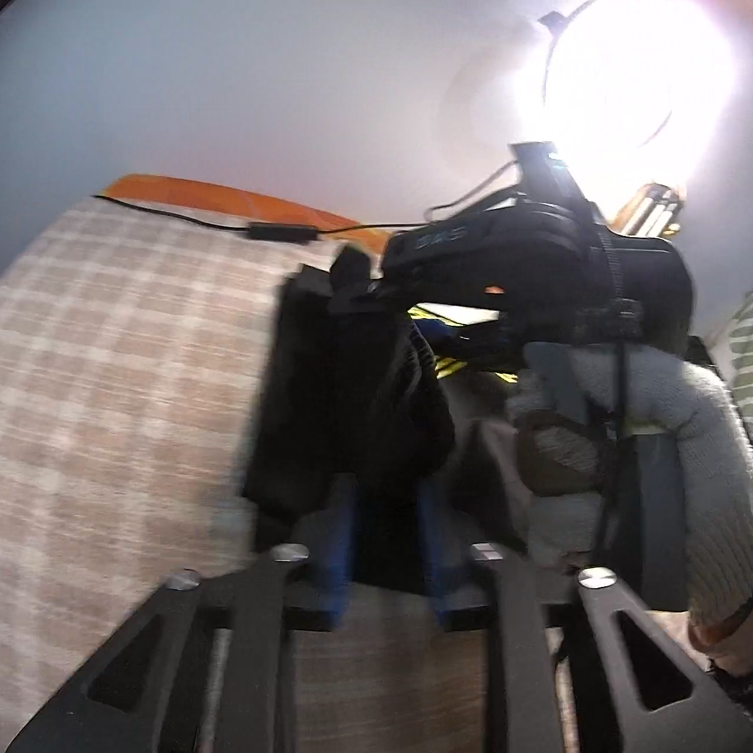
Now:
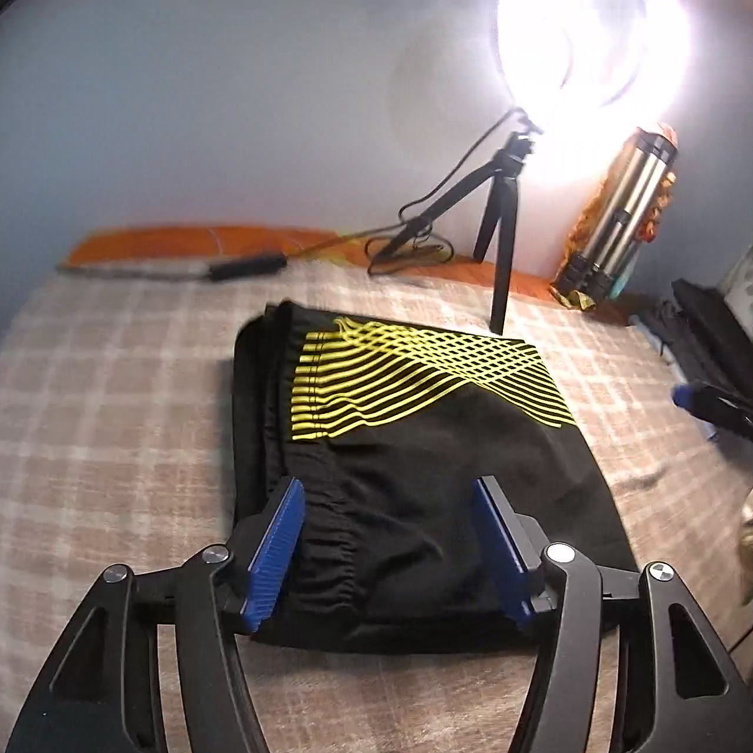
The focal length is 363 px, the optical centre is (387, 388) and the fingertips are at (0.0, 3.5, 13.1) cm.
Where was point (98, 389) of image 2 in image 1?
[126, 303]
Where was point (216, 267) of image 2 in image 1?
[255, 224]
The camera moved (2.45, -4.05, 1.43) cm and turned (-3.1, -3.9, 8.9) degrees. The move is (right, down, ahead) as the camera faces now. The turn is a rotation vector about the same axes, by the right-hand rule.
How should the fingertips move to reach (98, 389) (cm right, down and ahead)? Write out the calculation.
In image 1: (126, 303)
Lens distortion: too large to triangulate
Estimated depth ≈ 18.4 cm
Right of the camera ≈ -19.2 cm
Down from the camera ≈ 0.0 cm
Offset = (right, down, depth) - fingertips = (-19.2, 0.0, 18.4) - (0.0, 3.5, 13.1) = (-19.2, -3.5, 5.3) cm
Between the fingers? no
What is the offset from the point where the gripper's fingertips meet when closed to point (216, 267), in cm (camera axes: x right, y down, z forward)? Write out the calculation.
In image 1: (255, 224)
Lens distortion: too large to triangulate
Estimated depth ≈ 27.7 cm
Right of the camera ≈ -14.8 cm
Down from the camera ≈ -10.5 cm
Offset = (right, down, depth) - fingertips = (-14.8, -10.5, 27.7) - (0.0, 3.5, 13.1) = (-14.8, -14.0, 14.6) cm
Between the fingers? no
